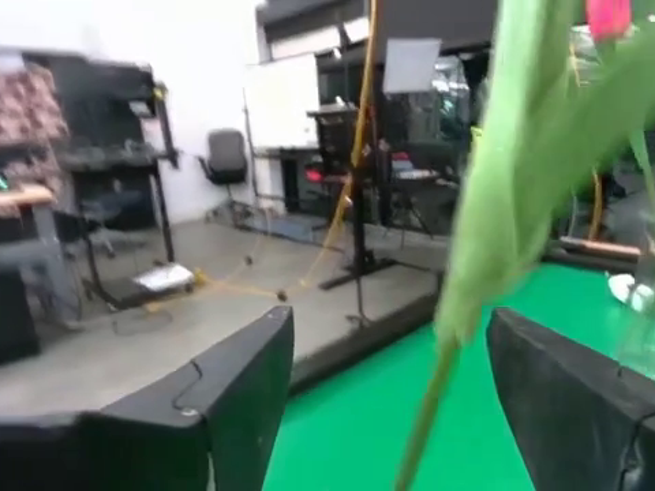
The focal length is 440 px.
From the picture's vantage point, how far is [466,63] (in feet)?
11.22

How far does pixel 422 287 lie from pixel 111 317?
6.348 ft

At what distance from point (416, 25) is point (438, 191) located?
1984mm

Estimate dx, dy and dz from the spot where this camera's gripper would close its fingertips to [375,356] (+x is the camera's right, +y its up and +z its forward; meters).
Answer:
(0.031, -0.089, 0.321)

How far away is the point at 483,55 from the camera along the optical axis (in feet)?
10.86

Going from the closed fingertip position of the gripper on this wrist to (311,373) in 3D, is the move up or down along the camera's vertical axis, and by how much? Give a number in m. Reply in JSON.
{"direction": "down", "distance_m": 0.093}

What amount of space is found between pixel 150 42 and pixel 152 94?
1.83 m

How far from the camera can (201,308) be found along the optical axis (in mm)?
2761

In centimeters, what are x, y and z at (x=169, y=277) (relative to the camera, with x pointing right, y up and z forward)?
(-106.6, -21.9, 306.6)

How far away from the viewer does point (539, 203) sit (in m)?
0.09

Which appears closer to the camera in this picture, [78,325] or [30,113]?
[78,325]

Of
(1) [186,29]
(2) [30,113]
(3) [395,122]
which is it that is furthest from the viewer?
(1) [186,29]

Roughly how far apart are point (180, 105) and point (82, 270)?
7.175 feet

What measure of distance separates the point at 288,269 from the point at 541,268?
280.7 cm

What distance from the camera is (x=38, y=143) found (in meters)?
3.18

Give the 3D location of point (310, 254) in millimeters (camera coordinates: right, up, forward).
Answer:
(-138, -75, 3731)

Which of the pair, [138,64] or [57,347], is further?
[138,64]

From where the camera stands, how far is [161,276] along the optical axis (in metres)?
3.11

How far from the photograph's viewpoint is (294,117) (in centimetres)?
422.5

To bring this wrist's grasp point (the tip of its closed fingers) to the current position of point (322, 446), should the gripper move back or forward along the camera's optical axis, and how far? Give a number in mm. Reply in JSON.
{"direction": "forward", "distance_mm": 208}

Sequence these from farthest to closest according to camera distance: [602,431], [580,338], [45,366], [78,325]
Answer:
[78,325], [45,366], [580,338], [602,431]

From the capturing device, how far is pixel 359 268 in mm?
2978

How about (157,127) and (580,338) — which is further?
(157,127)

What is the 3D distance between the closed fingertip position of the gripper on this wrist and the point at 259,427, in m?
0.04

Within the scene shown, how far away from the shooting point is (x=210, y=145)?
5.04 m

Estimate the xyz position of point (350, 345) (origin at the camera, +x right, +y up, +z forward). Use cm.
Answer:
(2.3, -9.8, 43.2)

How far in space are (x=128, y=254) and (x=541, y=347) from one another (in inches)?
159.20
